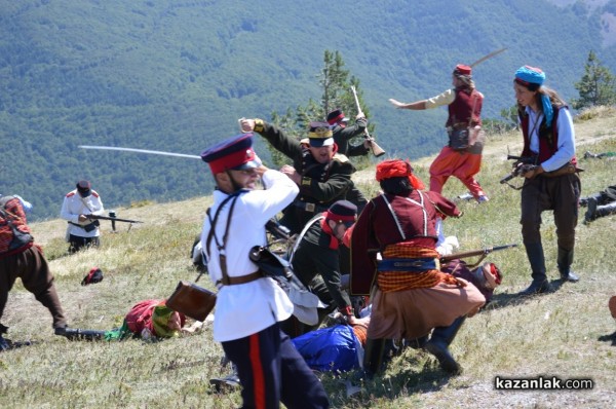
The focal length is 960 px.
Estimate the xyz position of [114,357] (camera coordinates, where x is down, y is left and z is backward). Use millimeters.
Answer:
(1514, 1922, -9508)

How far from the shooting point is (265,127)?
923 cm

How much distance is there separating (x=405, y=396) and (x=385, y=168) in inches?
61.1

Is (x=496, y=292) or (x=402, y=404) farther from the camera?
(x=496, y=292)

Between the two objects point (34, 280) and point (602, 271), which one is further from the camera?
point (34, 280)

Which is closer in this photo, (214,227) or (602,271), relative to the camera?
(214,227)

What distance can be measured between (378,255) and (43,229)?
18375 mm

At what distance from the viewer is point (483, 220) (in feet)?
43.3

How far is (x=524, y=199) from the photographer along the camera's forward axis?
8766mm

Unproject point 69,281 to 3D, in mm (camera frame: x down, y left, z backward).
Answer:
(1177, 3673, -14727)

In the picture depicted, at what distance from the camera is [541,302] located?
8.40 meters

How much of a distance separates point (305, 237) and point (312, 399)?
247 cm

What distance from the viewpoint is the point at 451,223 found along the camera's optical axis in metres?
13.4

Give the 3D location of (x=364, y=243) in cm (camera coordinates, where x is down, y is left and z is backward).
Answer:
(27, -40, -674)

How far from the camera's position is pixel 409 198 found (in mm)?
6617

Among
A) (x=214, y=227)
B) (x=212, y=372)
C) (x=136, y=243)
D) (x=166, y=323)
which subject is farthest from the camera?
(x=136, y=243)

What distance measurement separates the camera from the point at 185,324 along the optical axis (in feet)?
34.7

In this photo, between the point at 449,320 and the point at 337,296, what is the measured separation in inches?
54.9

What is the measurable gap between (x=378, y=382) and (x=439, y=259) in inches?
39.4

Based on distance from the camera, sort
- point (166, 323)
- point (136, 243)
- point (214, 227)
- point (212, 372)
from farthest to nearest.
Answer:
point (136, 243)
point (166, 323)
point (212, 372)
point (214, 227)

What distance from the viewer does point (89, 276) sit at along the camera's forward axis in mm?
14320

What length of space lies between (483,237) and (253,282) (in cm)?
684

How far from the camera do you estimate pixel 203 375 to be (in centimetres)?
793
